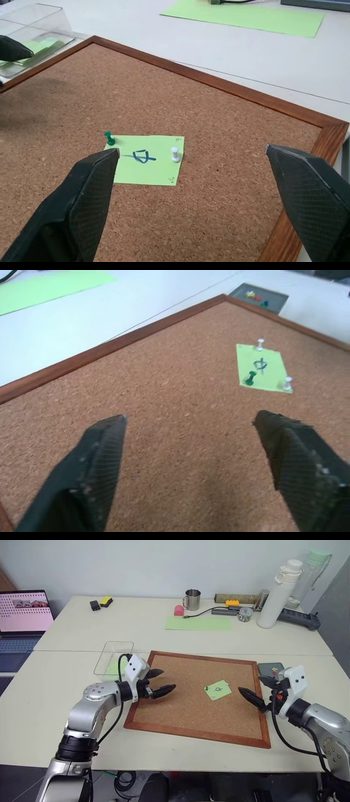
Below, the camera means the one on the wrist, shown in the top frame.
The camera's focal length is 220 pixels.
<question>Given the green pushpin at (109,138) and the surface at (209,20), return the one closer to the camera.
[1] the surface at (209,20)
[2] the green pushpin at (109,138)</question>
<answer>2</answer>
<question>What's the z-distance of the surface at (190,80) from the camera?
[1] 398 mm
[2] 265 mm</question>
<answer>2</answer>
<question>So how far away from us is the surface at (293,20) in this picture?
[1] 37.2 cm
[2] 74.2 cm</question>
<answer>1</answer>
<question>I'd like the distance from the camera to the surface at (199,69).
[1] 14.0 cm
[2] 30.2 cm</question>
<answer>2</answer>
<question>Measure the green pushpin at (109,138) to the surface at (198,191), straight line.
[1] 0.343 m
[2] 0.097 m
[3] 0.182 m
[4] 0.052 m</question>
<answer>2</answer>
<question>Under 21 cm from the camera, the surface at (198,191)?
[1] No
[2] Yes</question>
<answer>2</answer>
